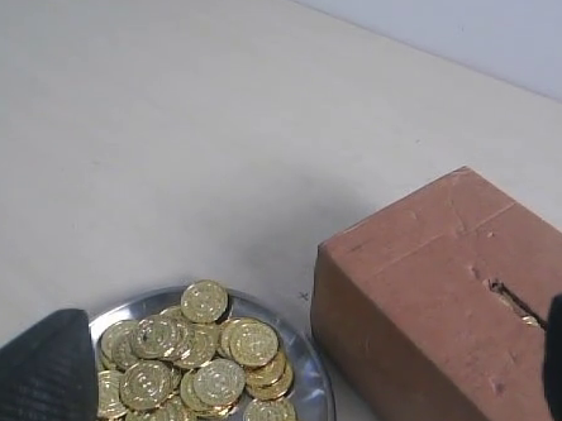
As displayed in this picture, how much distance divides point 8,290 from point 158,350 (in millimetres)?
136

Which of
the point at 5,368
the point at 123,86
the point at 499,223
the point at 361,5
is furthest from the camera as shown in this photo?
the point at 361,5

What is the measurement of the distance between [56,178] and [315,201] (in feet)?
0.774

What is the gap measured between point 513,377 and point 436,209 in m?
0.123

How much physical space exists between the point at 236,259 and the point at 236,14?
16.25 inches

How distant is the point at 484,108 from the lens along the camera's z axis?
65.9 cm

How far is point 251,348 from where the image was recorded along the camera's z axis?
0.445 m

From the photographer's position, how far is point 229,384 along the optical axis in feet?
1.404

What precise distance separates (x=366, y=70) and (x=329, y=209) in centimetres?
23.5

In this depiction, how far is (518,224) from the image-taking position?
396 mm

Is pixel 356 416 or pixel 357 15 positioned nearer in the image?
pixel 356 416

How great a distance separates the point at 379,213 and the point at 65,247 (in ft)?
0.877

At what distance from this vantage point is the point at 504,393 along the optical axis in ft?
1.028

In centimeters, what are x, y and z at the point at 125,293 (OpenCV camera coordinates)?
(-11.8, 6.3, 48.8)

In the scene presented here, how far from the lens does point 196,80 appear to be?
0.689 metres

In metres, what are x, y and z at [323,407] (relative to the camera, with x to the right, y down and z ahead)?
(0.028, 0.128, 0.414)

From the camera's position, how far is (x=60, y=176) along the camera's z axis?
0.579 meters

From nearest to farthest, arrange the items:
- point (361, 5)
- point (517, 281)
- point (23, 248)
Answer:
point (517, 281), point (23, 248), point (361, 5)

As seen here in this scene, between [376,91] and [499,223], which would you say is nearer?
[499,223]

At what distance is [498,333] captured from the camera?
338 millimetres

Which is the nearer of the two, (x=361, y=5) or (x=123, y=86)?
(x=123, y=86)

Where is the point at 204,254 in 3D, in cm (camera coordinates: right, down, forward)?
(-6.2, 3.6, 51.3)

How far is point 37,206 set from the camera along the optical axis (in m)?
0.552
